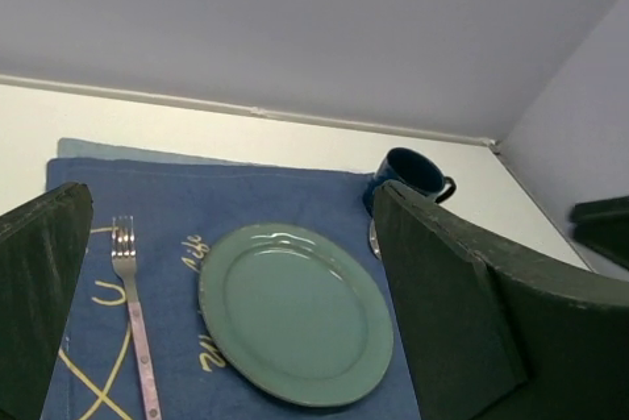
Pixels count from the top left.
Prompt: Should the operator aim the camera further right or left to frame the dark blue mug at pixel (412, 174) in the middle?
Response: right

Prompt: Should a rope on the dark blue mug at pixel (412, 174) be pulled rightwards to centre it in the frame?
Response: no

